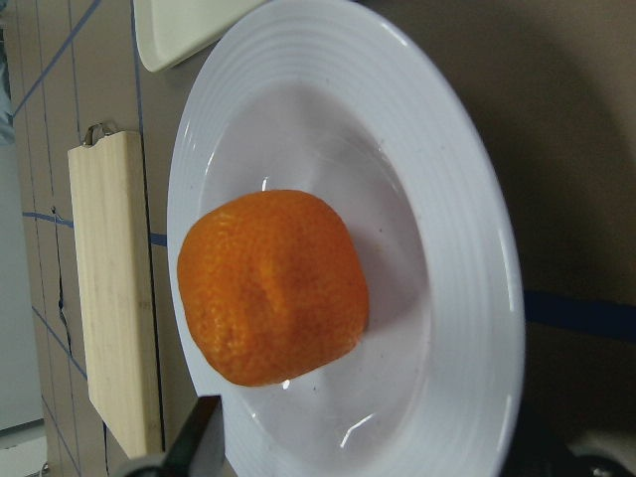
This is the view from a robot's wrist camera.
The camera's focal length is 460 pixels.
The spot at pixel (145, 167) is 0.000 metres above the tabletop.
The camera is 0.134 metres above the tabletop.
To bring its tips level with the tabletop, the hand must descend 0.031 metres.
